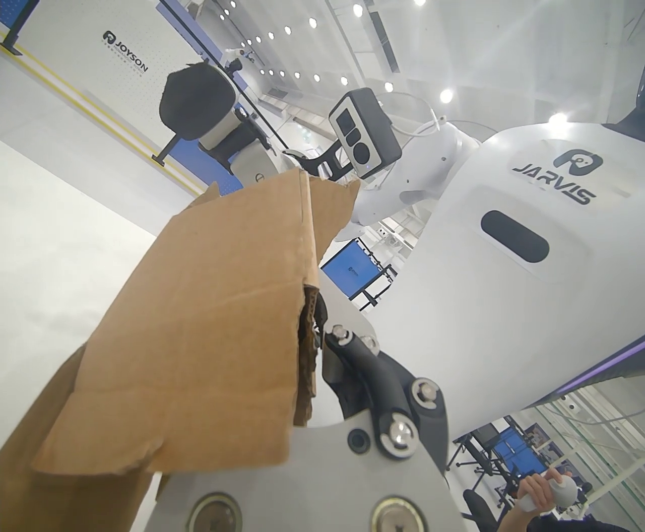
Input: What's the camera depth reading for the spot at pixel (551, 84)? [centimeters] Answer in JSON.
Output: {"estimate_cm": 315}
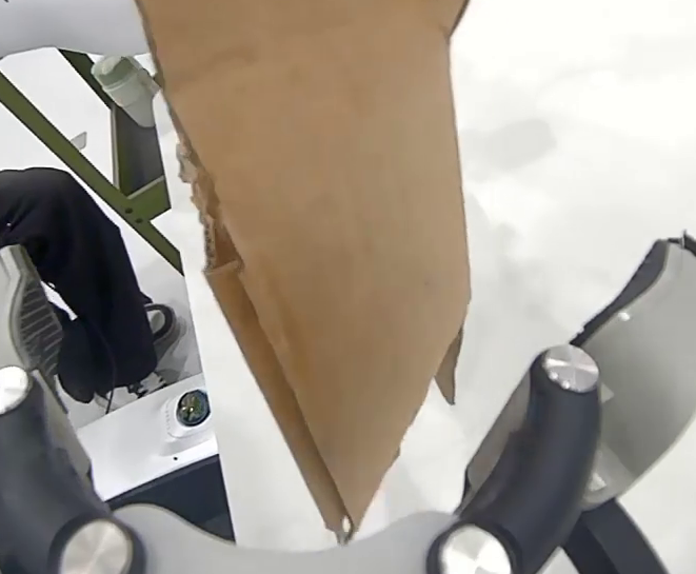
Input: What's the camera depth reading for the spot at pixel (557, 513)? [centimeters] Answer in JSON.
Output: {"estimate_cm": 7}
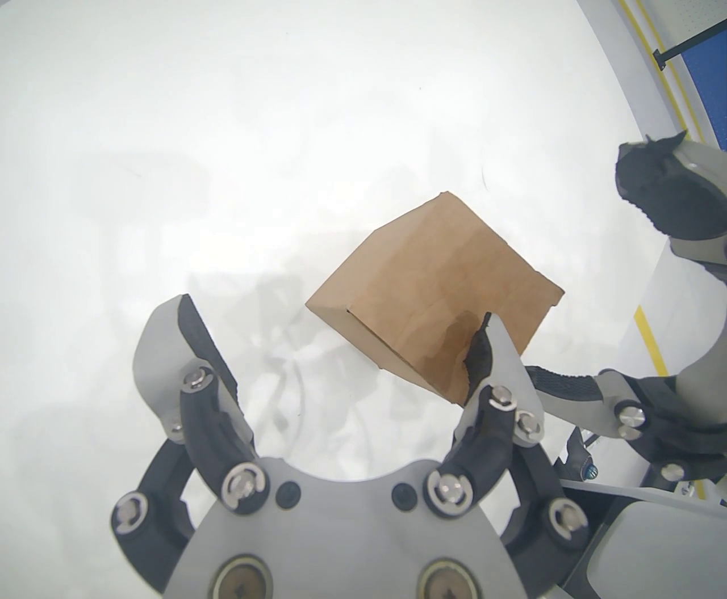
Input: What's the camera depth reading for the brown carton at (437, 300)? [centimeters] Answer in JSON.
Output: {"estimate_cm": 12}
